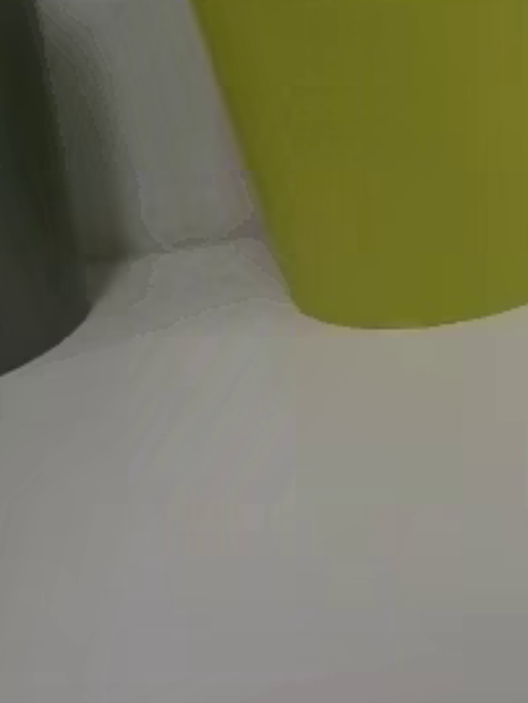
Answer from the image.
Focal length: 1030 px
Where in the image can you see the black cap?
Not in view

Tell me if the light green bin seen at (x=396, y=43) is farther away than the spot at pixel (x=35, y=218). Yes or no?
No

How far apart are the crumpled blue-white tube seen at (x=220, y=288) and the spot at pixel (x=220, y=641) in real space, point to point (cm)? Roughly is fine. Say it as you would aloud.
Not found

